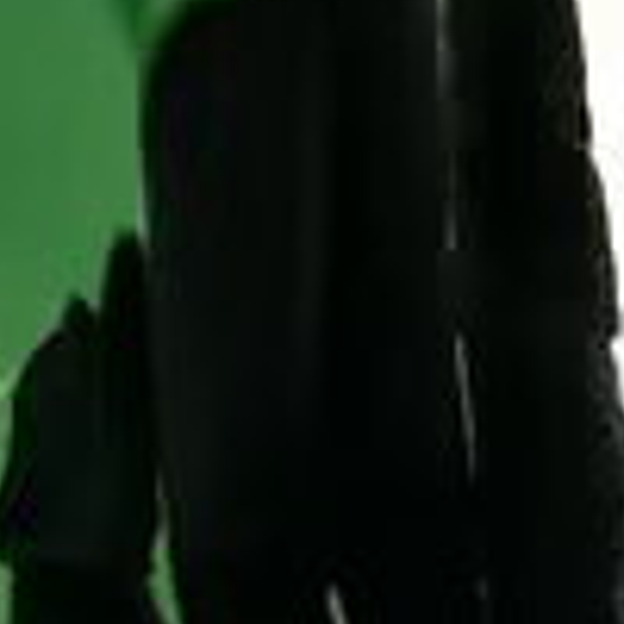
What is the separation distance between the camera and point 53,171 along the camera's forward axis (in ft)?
4.037

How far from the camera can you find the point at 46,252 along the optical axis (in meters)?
1.233

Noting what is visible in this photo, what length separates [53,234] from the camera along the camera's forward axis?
4.056ft

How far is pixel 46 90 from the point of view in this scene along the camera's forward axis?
3.998 ft

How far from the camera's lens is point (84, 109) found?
1258mm
